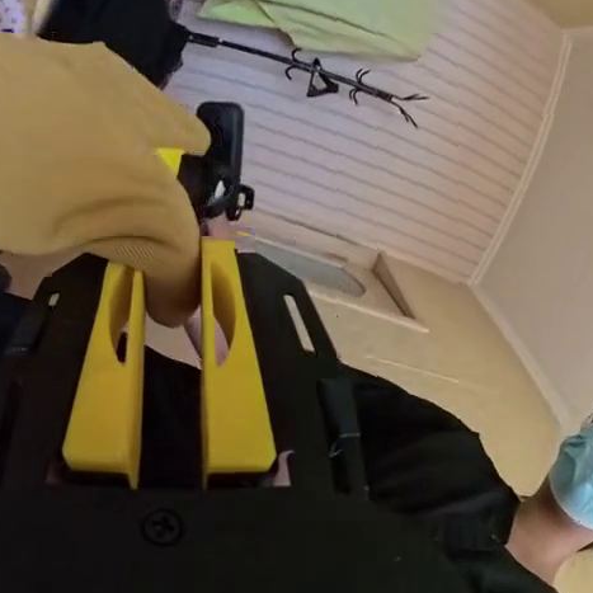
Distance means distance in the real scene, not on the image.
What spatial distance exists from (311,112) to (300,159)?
1.005 ft

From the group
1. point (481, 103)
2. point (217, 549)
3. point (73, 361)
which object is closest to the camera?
point (217, 549)

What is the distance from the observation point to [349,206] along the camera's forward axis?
2.439 meters

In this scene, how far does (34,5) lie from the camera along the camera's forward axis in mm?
292

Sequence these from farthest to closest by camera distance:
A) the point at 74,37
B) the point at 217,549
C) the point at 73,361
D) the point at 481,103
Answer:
the point at 481,103 → the point at 74,37 → the point at 73,361 → the point at 217,549

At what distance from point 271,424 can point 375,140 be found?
241.3 cm

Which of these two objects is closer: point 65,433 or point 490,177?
point 65,433

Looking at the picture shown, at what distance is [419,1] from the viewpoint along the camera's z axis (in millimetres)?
1544

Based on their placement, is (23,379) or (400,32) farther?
(400,32)

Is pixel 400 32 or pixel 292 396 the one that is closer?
pixel 292 396

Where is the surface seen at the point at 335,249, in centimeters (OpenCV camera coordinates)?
(28.3, -32.3, 256.3)

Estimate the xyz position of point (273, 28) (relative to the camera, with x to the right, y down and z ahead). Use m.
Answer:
(-0.027, -1.462, 1.659)

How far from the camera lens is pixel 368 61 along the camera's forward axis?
1887 millimetres

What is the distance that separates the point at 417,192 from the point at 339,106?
2.678 ft

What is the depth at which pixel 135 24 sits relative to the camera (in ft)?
1.464

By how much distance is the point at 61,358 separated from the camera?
0.069m

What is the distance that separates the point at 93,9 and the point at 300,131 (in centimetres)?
186.9

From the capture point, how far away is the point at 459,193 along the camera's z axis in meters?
2.495

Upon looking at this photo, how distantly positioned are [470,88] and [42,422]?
2774 mm

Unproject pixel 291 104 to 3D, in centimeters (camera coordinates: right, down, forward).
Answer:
(2.4, -113.9, 199.8)

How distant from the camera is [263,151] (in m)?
2.146

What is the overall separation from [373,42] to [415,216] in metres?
1.230

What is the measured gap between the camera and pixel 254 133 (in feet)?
6.765
